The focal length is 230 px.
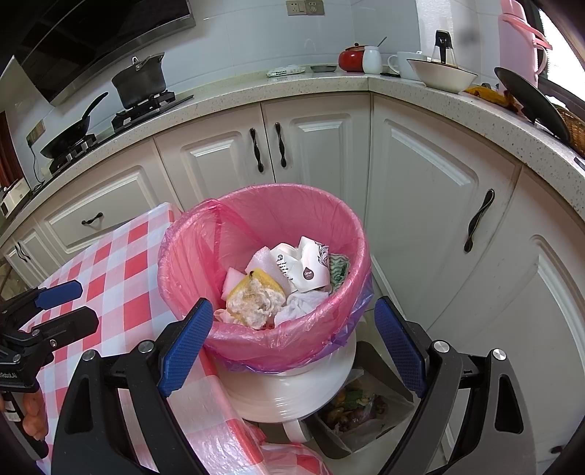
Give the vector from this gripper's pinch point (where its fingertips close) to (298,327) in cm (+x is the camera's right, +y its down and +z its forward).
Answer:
(0.2, 2.9, 3.5)

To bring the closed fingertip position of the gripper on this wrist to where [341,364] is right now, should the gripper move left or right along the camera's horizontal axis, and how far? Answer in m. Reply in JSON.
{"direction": "right", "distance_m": 0.076}

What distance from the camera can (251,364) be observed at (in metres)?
0.205

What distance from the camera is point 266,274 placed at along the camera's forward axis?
0.264 meters

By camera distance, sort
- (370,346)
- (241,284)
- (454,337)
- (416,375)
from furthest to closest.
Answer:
(370,346)
(454,337)
(241,284)
(416,375)

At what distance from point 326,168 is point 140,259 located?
1.778ft

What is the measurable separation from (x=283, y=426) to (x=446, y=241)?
0.457 meters

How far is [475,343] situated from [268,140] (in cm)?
68.1

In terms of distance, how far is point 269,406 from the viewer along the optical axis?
282mm

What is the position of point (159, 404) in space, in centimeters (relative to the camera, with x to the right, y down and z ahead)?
(-4.0, 4.8, 4.5)

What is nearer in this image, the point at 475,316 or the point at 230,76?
the point at 475,316

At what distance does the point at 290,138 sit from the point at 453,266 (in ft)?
1.642

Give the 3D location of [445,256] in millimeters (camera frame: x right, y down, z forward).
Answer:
(315, 31, 394)

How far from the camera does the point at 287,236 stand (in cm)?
37.4

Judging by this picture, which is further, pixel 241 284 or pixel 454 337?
pixel 454 337

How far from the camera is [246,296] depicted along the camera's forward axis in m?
0.254

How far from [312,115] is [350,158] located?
18.0cm

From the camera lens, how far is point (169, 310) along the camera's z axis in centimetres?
27.0

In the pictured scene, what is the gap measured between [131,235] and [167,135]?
27.0cm

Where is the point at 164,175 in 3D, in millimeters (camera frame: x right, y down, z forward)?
(-368, -188, 543)

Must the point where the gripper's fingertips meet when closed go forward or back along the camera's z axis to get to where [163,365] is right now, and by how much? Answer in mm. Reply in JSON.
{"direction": "back", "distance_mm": 67}

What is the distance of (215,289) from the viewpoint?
0.339 m

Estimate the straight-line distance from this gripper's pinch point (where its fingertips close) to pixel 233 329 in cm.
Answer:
6.9

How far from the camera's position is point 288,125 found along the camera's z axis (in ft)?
1.739

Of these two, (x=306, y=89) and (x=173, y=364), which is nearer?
(x=173, y=364)

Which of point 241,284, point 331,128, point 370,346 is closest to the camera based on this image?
point 241,284

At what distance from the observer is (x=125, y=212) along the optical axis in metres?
0.585
